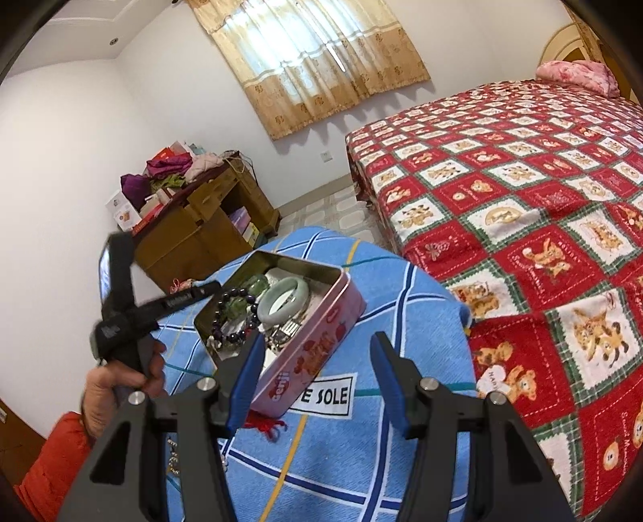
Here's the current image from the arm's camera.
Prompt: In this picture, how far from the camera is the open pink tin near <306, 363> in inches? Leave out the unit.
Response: 7.8

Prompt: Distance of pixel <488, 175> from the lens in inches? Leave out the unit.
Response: 11.2

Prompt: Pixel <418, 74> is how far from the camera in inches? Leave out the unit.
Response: 55.1

